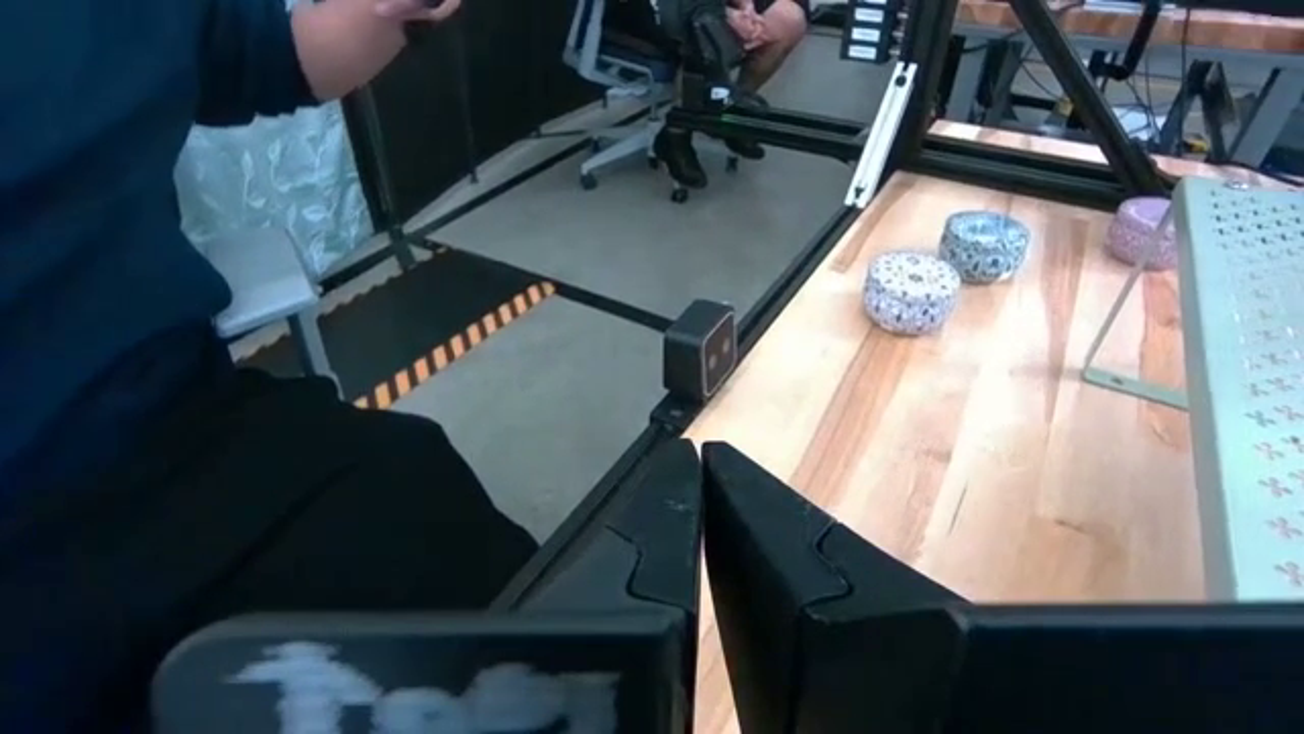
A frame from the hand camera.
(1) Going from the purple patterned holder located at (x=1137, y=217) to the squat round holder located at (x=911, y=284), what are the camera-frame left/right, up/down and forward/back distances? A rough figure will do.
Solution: Left by 22 centimeters / down by 6 centimeters / back by 8 centimeters.
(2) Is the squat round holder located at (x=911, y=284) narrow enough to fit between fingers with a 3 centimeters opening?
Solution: No.
